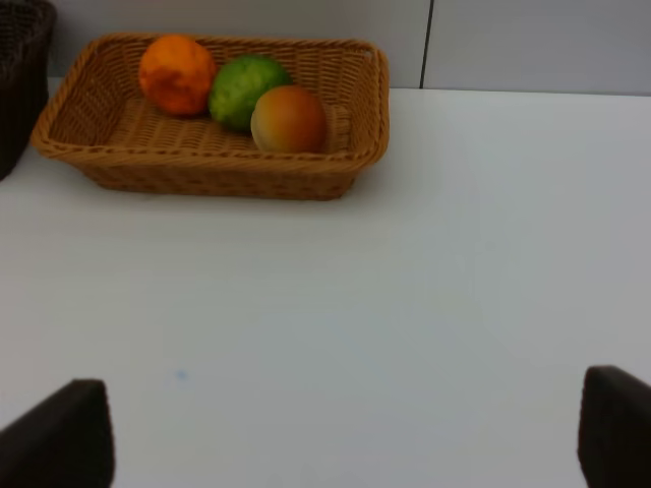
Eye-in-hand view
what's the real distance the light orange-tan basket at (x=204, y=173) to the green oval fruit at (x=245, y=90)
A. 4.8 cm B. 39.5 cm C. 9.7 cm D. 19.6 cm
C. 9.7 cm
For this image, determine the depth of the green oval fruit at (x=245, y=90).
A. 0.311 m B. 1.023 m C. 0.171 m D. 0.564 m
D. 0.564 m
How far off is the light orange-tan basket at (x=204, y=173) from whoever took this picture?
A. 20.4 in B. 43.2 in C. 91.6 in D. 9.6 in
A. 20.4 in
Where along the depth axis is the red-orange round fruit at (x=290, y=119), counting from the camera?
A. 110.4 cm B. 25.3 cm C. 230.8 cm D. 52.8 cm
D. 52.8 cm
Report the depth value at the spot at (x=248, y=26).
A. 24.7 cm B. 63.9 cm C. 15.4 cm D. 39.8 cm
B. 63.9 cm
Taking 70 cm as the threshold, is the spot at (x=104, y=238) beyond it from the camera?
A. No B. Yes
A. No
